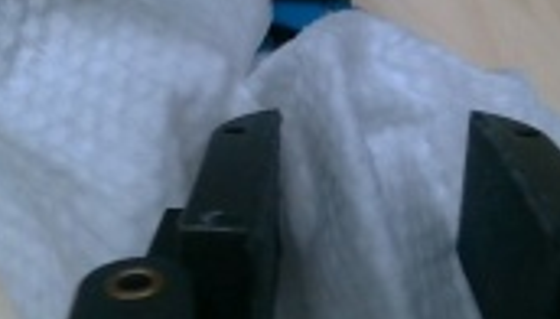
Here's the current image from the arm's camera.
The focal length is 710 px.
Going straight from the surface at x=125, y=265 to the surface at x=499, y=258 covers four centimetres.
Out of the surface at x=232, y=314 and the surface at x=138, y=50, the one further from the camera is the surface at x=138, y=50.
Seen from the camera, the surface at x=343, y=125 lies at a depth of ten centimetres.
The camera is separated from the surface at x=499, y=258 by eight centimetres.
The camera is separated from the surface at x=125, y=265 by seven centimetres.
